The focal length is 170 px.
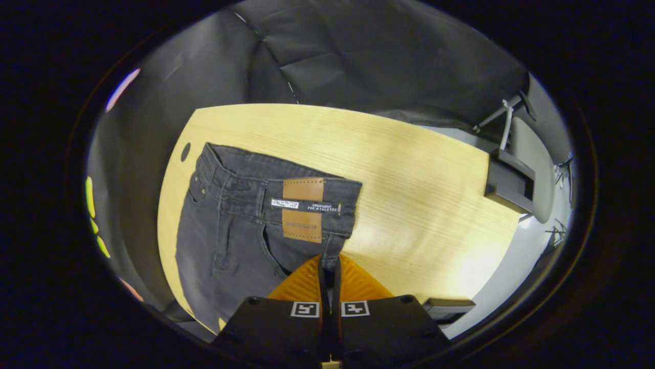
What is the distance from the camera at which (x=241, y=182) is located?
0.18 metres

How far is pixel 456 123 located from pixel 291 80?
0.98m

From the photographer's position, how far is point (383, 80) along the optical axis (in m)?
0.55

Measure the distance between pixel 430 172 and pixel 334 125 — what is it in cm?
12.2

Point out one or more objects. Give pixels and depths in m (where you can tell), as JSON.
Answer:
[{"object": "dark box", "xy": [509, 182]}, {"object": "stand", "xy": [506, 132]}, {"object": "table", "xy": [409, 179], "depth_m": 0.146}, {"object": "waist", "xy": [266, 197], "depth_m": 0.165}]

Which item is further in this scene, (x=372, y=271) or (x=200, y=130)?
(x=200, y=130)

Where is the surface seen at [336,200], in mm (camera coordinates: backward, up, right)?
(-143, -12, 7)

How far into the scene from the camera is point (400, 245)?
0.448 ft

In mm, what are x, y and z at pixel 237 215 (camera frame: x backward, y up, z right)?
(-175, -37, -110)

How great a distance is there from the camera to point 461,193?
12.7 cm

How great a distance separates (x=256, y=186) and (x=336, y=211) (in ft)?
0.32

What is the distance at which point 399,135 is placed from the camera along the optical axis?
15.7cm

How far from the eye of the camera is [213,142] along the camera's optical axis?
25.2 centimetres

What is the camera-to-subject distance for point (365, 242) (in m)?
0.15

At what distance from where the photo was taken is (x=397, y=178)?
0.492 ft

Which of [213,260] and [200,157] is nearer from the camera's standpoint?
[213,260]

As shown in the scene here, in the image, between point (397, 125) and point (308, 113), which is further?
point (308, 113)

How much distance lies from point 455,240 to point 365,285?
0.358ft
